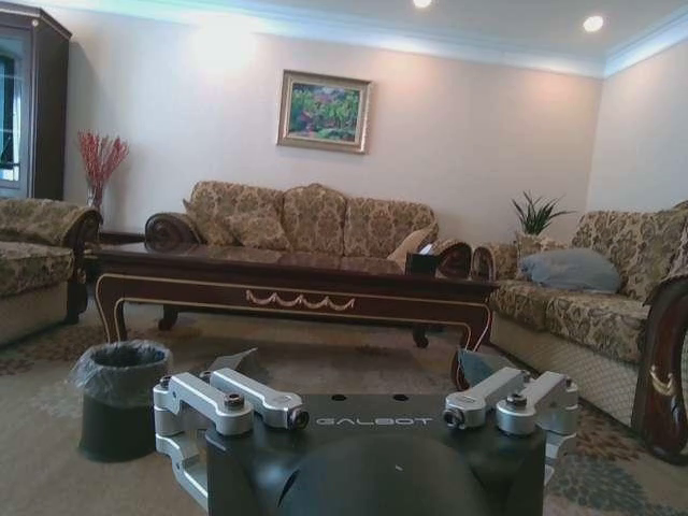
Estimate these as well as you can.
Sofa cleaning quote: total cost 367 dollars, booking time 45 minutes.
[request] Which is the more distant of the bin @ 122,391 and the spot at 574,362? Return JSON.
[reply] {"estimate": "spot at 574,362"}
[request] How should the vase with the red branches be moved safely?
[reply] Grip the vase gently but firmly and keep it upright so the branches don't fall out or break.
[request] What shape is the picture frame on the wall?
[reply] The picture frame is rectangular.
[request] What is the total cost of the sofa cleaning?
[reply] 367 dollars
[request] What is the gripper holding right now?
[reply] Nothing, it's empty.
